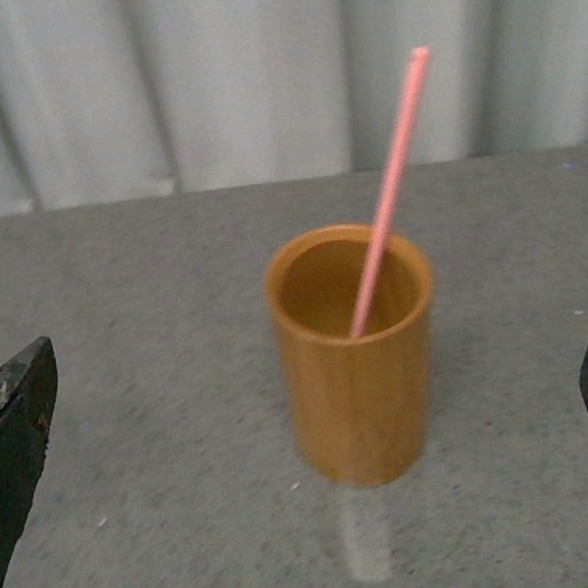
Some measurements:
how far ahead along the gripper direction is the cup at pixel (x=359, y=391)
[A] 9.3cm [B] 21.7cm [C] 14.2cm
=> C
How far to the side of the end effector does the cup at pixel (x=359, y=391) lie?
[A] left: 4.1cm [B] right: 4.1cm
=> B
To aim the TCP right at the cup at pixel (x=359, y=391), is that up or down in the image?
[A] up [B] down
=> B
